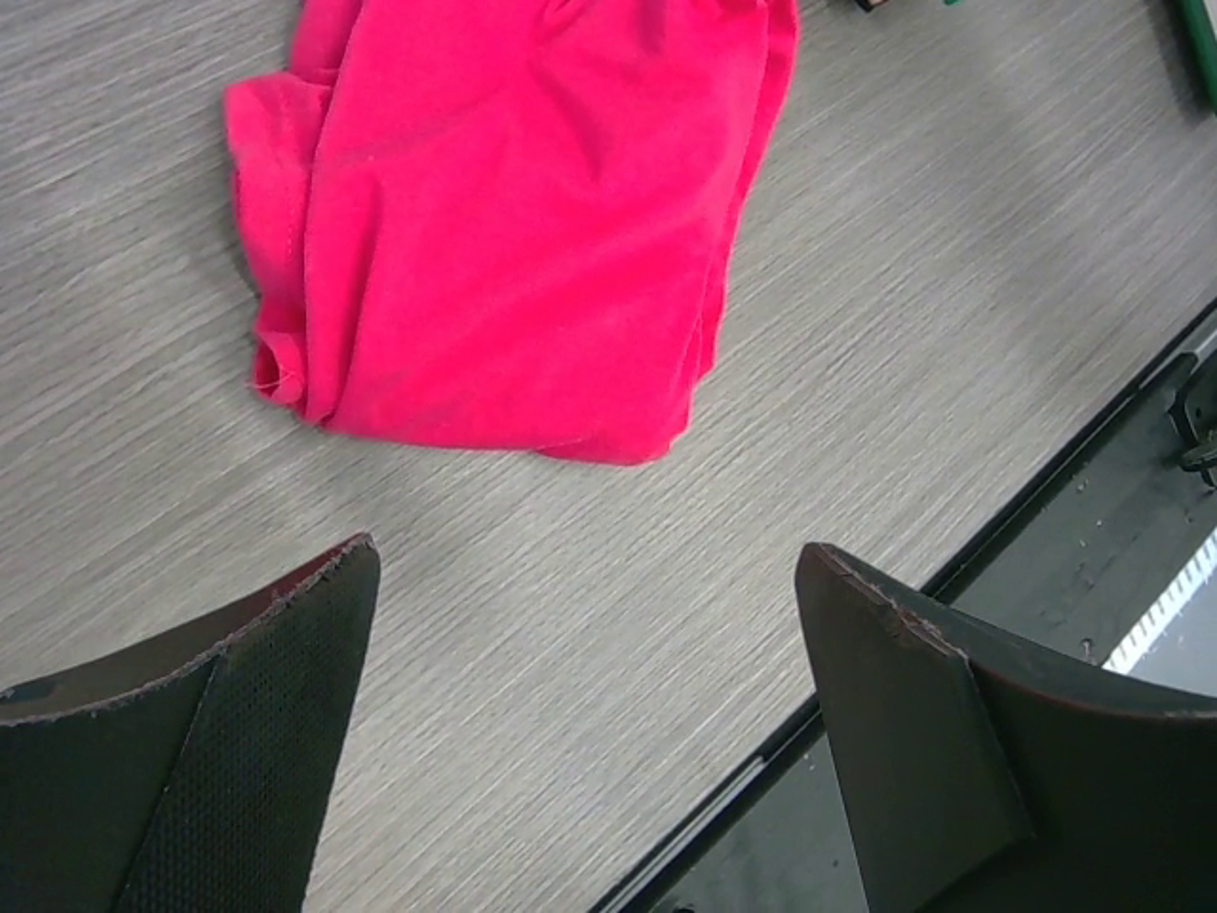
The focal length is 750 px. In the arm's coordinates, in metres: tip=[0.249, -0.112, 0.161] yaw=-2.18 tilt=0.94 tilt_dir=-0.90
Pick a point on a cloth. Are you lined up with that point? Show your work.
Cloth: at (491, 191)
Where the gripper would land if lowered straight down: (453, 510)
Gap right in the image ≈ 0.003 m
Gap up in the image ≈ 0.108 m
Image right, in the arm's axes = (cos(yaw), sin(yaw)) = (cos(-2.18), sin(-2.18)) = (-0.572, -0.820)
Image up, in the arm's axes = (-sin(yaw), cos(yaw)) = (0.820, -0.572)
Move = gap right * image right + gap up * image up = 0.003 * (-0.572, -0.820) + 0.108 * (0.820, -0.572) = (0.087, -0.064) m
Target = tip + move = (0.249, -0.112) + (0.087, -0.064) = (0.336, -0.176) m
Length of the move = sqrt(0.087^2 + (-0.064)^2) = 0.108 m
Lined up (within 0.02 m)? 0.108 >= 0.02, so no
